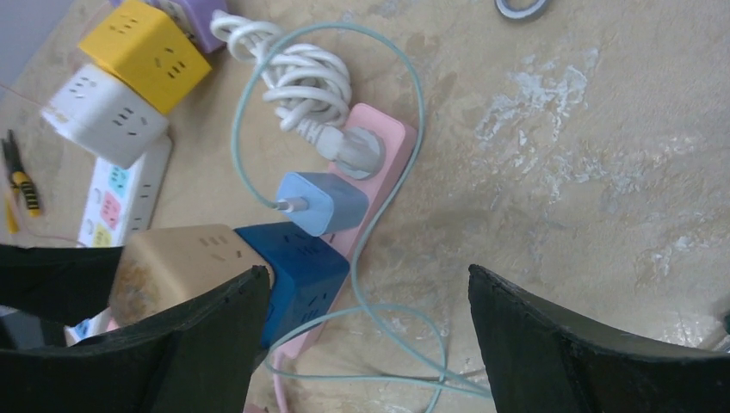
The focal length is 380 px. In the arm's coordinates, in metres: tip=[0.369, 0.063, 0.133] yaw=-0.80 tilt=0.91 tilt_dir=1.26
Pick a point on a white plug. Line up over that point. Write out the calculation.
White plug: at (97, 114)
Where the gripper would land: (460, 244)
Offset right in the image: about -0.243 m
Offset up in the image: about 0.093 m
Image right, in the arm's axes = (cos(yaw), sin(yaw)) = (cos(-0.80), sin(-0.80)) = (0.697, -0.717)
Image up, in the arm's axes = (-sin(yaw), cos(yaw)) = (0.717, 0.697)
Move = offset right * image right + offset up * image up = -0.243 * (0.697, -0.717) + 0.093 * (0.717, 0.697) = (-0.103, 0.239) m
Goal = tip + move = (0.369, 0.063) + (-0.103, 0.239) = (0.266, 0.302) m
Distance to move = sqrt((-0.103)^2 + 0.239^2) = 0.260 m
Lined up to begin with (within 0.02 m)? 0.260 >= 0.02, so no
